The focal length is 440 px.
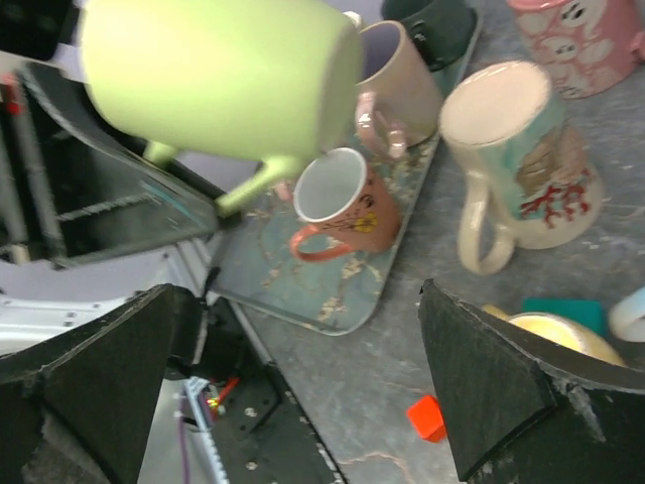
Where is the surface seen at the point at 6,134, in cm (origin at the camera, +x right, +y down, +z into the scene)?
(-15.4, -5.2, 20.3)

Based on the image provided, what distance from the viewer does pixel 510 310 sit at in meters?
0.37

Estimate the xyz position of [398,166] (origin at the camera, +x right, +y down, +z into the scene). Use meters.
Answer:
(0.089, -0.088, 0.516)

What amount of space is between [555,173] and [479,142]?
0.213 ft

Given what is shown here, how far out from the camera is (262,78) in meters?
0.17

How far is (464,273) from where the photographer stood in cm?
41.2

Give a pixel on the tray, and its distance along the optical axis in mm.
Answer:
[334, 304], 482 mm

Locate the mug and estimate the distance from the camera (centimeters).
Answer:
(220, 76), 16.7 centimeters

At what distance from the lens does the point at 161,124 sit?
0.595 ft

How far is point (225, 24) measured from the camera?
0.541 feet

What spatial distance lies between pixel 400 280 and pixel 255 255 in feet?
0.77

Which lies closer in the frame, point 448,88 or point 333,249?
point 333,249

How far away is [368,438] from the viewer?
0.39 m

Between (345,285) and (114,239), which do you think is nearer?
(114,239)

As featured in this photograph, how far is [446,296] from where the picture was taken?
12.7 centimetres

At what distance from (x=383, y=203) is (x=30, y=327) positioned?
38.1cm

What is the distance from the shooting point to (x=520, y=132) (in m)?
0.28

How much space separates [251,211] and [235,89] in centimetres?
49.9

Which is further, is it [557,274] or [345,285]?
[345,285]
